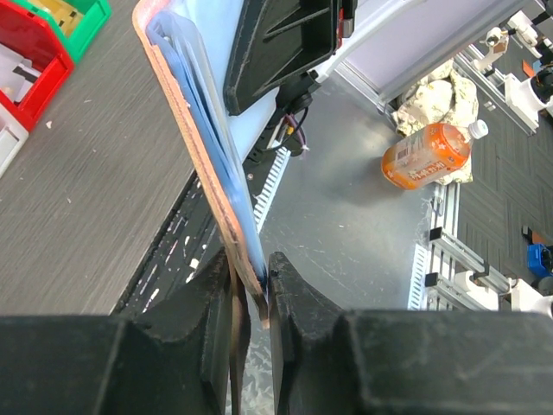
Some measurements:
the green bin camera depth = 522 millimeters
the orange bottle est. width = 96 millimeters
